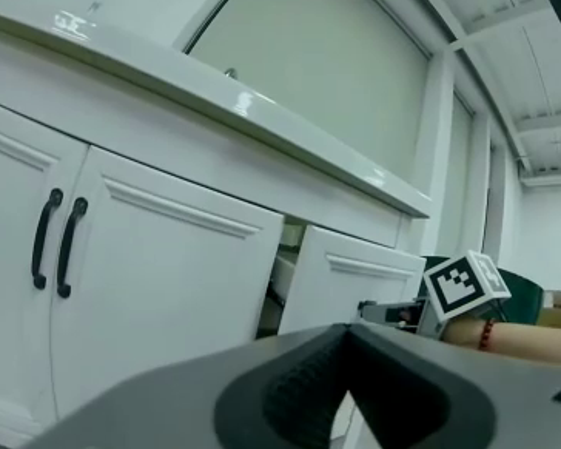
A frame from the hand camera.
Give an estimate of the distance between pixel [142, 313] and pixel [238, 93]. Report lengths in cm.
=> Around 32.2 cm
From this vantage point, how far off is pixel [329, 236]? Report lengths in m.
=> Around 0.312 m
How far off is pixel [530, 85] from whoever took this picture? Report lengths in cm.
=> Around 133.8 cm
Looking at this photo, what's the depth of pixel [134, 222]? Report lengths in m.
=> Around 0.298 m
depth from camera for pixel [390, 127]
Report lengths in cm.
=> Around 137.6 cm
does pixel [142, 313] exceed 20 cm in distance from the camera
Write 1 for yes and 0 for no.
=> 1
